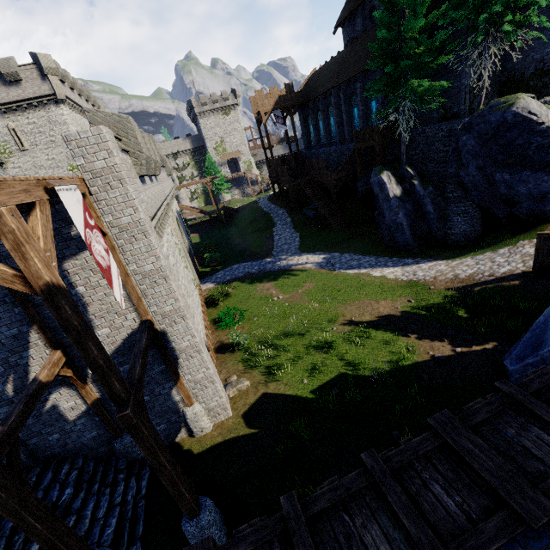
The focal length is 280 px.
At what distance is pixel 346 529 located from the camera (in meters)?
2.66

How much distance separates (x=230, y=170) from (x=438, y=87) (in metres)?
64.5

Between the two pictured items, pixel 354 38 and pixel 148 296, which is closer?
pixel 148 296

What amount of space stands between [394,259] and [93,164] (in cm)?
1919

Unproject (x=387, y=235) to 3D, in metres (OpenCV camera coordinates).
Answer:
(9.23, -3.29, 22.64)

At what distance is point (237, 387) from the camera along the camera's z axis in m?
12.3

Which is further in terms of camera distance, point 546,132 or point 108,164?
point 546,132

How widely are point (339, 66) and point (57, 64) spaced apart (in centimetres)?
3060

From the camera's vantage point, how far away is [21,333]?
7.91 m

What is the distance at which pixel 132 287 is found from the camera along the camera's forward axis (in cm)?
837

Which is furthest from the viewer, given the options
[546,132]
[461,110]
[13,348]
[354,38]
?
[354,38]

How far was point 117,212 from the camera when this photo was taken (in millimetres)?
7652

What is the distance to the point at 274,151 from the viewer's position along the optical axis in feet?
229

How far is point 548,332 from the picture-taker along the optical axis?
7.63m

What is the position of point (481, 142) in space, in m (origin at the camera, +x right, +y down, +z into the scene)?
(11.71, -7.52, 15.58)

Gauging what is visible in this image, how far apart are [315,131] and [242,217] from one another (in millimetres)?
15925

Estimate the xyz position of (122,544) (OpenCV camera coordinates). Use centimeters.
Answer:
(-437, 772, 788)

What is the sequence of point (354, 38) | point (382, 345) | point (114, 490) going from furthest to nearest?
point (354, 38) > point (382, 345) > point (114, 490)

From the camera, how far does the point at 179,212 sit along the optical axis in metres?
34.0

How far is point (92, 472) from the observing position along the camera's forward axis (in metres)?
9.43

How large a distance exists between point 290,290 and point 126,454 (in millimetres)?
13200

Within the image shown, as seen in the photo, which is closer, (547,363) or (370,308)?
(547,363)

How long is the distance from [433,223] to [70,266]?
72.4 ft
